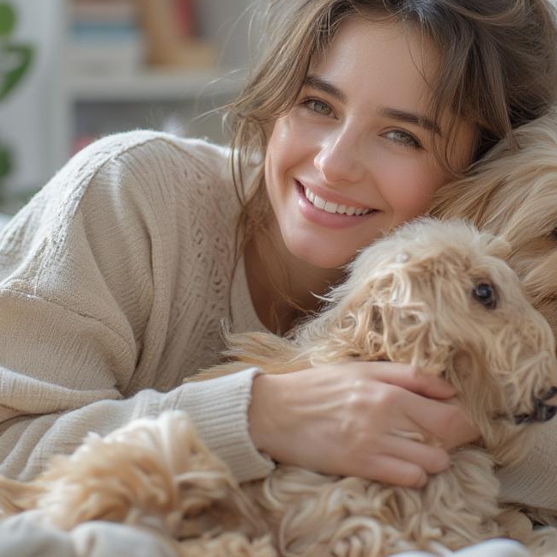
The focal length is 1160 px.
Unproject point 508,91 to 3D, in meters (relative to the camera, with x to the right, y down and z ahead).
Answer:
(0.34, -0.28, 1.70)

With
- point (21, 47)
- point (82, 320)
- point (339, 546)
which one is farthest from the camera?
point (21, 47)

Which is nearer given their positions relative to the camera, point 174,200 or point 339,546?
point 339,546

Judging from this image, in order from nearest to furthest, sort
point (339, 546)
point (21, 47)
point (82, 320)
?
point (339, 546), point (82, 320), point (21, 47)

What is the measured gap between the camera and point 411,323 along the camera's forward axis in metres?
1.28

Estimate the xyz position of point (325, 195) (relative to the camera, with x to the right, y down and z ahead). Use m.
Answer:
(0.06, -0.11, 1.60)

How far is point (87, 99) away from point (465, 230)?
2872mm

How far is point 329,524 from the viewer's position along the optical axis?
4.05 feet

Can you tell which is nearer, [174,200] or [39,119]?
[174,200]

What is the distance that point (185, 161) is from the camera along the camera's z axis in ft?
5.71

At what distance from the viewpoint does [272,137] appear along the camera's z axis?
5.60ft

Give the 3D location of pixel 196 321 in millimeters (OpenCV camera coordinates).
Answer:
(-118, 62, 1703)

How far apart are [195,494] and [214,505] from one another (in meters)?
0.05

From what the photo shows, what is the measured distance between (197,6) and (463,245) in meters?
3.24

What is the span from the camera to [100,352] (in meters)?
1.55

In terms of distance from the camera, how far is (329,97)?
1.61 m

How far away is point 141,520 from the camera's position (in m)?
1.17

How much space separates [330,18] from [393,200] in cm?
27

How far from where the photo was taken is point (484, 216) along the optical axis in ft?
5.16

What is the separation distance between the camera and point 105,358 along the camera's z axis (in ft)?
5.12

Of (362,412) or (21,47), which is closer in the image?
(362,412)

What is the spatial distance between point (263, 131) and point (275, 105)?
12cm

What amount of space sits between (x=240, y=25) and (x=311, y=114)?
2.71 m
